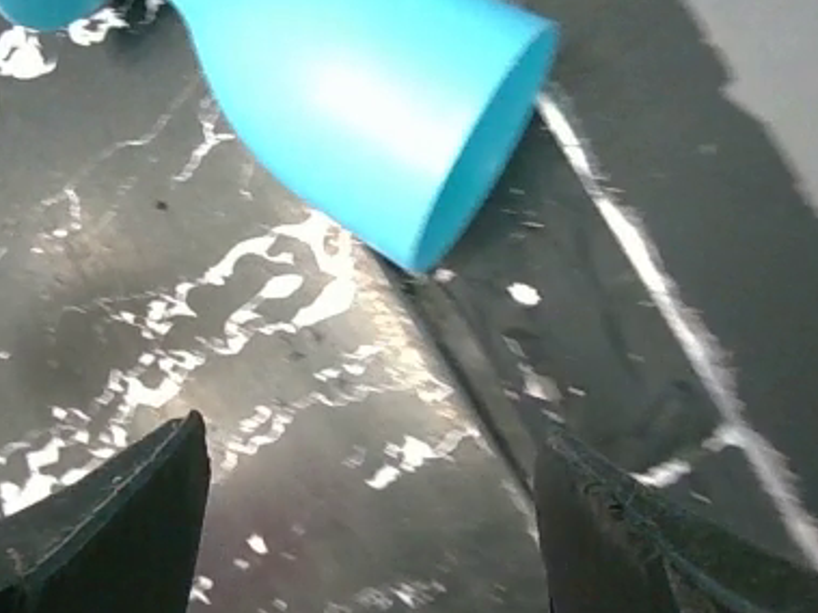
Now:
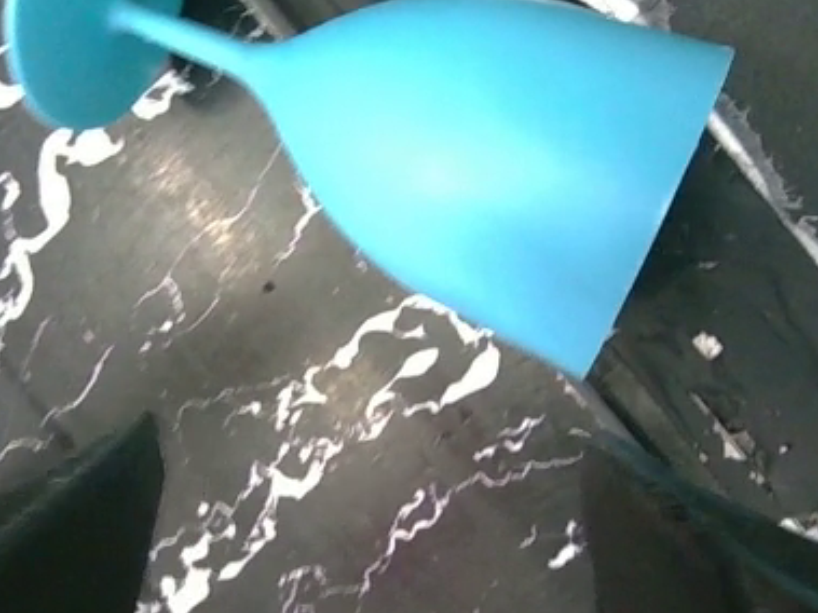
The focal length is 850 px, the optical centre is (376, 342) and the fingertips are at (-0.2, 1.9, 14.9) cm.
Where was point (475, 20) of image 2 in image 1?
out of view
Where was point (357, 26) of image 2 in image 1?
out of view
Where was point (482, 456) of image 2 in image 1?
[326, 378]
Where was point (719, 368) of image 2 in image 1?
[534, 315]
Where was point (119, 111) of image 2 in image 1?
[61, 22]
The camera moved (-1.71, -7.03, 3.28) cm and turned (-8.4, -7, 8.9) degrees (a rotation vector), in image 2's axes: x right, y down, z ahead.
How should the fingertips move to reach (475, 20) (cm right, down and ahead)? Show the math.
In image 1: out of view, so can't triangulate
Estimated depth ≈ 19.0 cm
Right of the camera = (x - centre x) · depth / focal length = (475 - 376) · 19.0 / 850 = 2.2 cm
Down from the camera = (y - centre y) · depth / focal length = (20 - 342) · 19.0 / 850 = -7.2 cm
From the fingertips = (right, down, depth) - fingertips = (2.2, -7.2, 19.0) - (-0.2, 1.9, 14.9) = (2.4, -9.1, 4.1) cm
Would closing now pinch that exact spot? no
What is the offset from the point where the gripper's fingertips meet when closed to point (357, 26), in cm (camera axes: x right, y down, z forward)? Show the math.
In image 1: out of view, so can't triangulate
Estimated depth ≈ 20.1 cm
Right of the camera = (x - centre x) · depth / focal length = (357 - 376) · 20.1 / 850 = -0.4 cm
Down from the camera = (y - centre y) · depth / focal length = (26 - 342) · 20.1 / 850 = -7.5 cm
From the fingertips = (right, down, depth) - fingertips = (-0.4, -7.5, 20.1) - (-0.2, 1.9, 14.9) = (-0.2, -9.4, 5.2) cm
Would closing now pinch that exact spot? no
